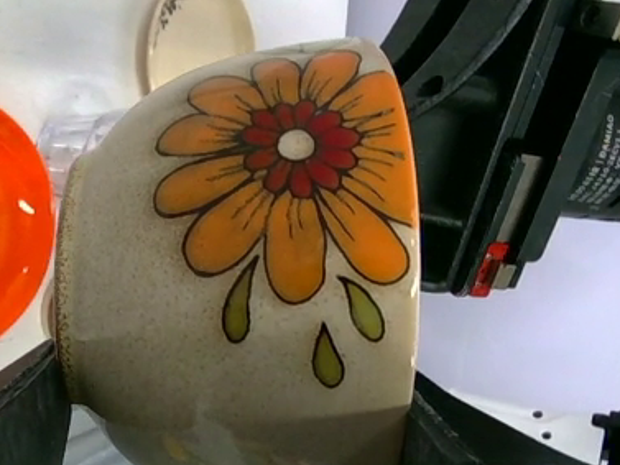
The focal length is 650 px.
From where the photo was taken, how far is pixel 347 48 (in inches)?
5.09

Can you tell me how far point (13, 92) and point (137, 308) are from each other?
334mm

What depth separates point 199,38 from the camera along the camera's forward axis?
54.2 centimetres

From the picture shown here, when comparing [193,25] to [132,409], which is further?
[193,25]

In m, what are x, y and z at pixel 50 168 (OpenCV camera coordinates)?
(-0.172, -0.043, 0.414)

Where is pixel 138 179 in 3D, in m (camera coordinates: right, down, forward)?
(-0.031, -0.009, 0.115)

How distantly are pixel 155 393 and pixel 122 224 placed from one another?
30 mm

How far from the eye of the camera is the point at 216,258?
108 mm

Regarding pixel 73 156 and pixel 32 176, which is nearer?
pixel 32 176

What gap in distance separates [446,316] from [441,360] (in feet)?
0.196

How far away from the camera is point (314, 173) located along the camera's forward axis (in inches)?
4.36

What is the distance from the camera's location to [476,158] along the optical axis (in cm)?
20.2

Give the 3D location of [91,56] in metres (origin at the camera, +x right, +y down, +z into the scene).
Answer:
(-0.152, -0.122, 0.442)

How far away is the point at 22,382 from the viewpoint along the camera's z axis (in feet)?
0.356

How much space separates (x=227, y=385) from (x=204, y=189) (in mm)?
34

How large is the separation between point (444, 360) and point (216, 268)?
2.541 feet

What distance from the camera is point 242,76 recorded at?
0.412 feet

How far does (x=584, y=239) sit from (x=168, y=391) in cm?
73.1

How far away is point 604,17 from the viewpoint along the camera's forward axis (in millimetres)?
183

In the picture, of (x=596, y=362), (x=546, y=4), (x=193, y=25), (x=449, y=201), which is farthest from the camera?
(x=596, y=362)

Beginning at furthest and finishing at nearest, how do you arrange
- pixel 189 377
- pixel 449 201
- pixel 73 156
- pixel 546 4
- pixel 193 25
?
pixel 193 25 > pixel 73 156 > pixel 449 201 > pixel 546 4 > pixel 189 377

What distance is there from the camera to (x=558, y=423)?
1.606 feet

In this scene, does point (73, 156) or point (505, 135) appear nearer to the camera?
point (505, 135)
